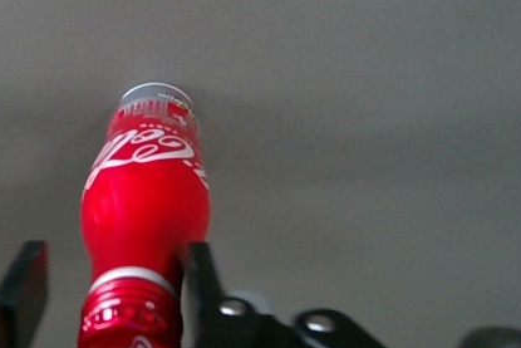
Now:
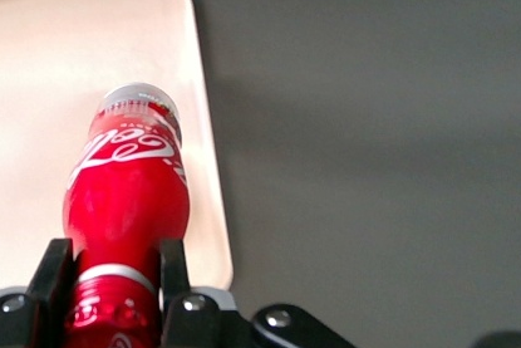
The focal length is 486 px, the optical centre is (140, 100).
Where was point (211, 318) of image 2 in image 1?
on the gripper
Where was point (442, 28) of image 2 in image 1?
out of view
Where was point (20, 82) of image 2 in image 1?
out of view
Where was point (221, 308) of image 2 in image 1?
on the gripper
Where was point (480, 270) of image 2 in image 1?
[127, 61]
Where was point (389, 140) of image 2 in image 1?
out of view
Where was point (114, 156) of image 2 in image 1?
moved
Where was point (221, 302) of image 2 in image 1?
on the gripper
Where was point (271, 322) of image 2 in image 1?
on the gripper
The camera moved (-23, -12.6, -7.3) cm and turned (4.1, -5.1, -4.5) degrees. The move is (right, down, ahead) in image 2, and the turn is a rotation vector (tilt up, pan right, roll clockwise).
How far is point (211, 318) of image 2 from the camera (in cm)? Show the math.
Same point in image 1: it moves with the camera, so can't triangulate
Estimated depth ~ 10.2 cm
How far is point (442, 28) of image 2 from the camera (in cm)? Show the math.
Same point in image 1: out of view, so can't triangulate
Estimated depth ~ 32.1 cm
